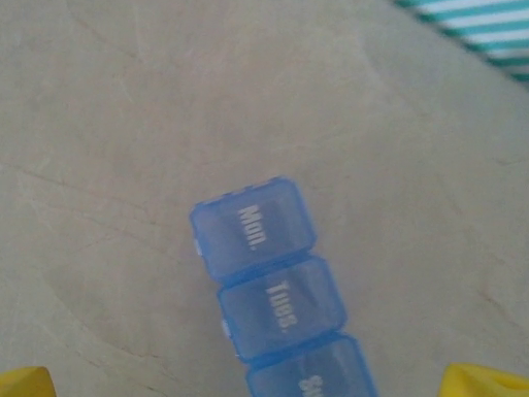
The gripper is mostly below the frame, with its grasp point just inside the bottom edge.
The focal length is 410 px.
**How far apart are the fingertips and the flat blue box at (279, 317)? Use millimeters. Digits only.**
45

